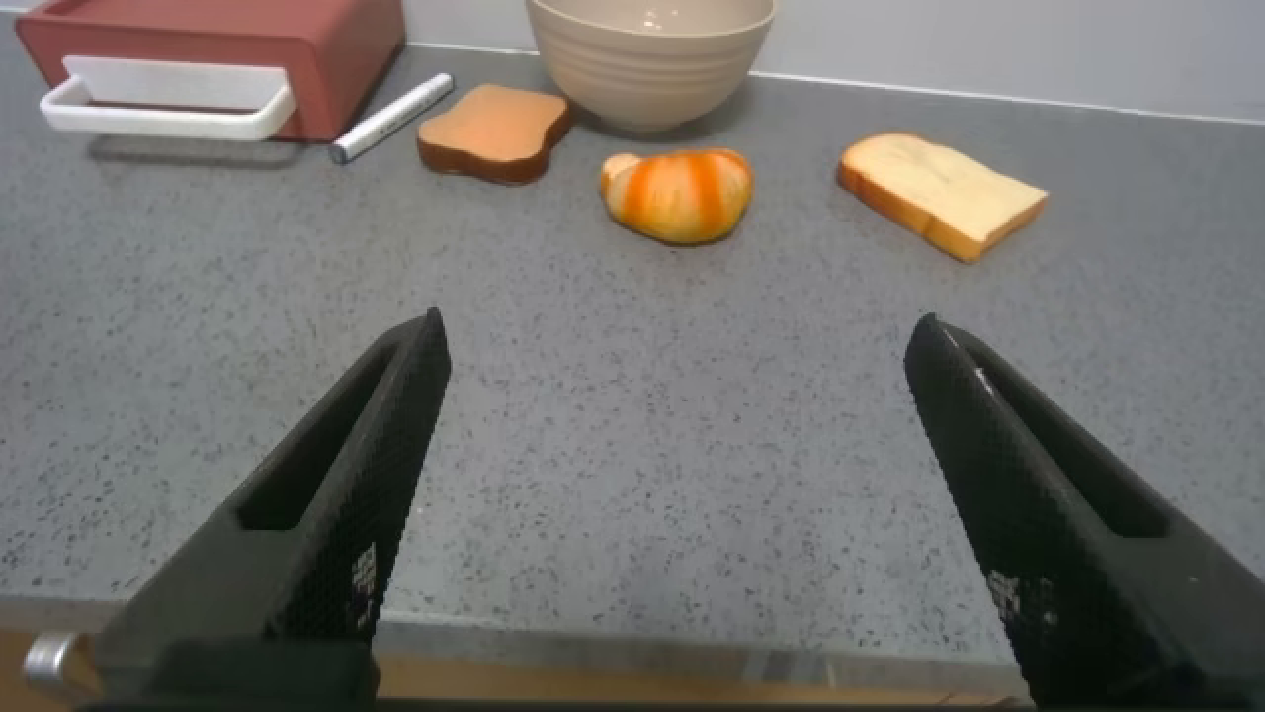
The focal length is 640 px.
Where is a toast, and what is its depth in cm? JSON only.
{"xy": [929, 186], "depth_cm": 46.9}
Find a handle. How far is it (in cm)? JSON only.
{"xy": [248, 89], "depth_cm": 44.9}
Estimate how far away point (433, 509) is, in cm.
28.1
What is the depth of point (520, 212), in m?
0.44
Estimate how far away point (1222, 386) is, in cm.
36.5
